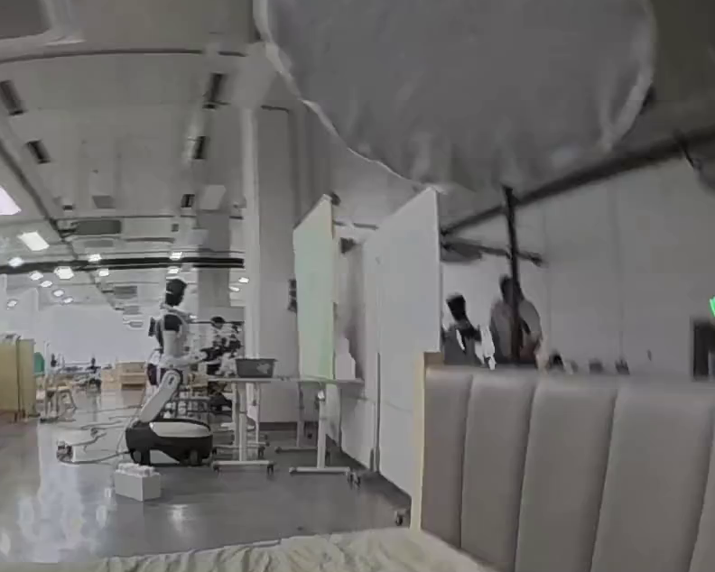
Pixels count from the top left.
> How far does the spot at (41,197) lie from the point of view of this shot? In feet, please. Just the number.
22.6
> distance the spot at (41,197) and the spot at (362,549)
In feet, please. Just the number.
25.9
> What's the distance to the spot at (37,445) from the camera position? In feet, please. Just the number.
14.5
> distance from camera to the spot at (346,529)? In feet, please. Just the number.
8.0
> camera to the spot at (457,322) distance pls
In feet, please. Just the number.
16.8
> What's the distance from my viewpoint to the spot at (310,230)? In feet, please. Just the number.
14.9
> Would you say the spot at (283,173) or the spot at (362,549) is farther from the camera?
spot at (283,173)
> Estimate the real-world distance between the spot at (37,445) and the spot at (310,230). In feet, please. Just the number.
11.7
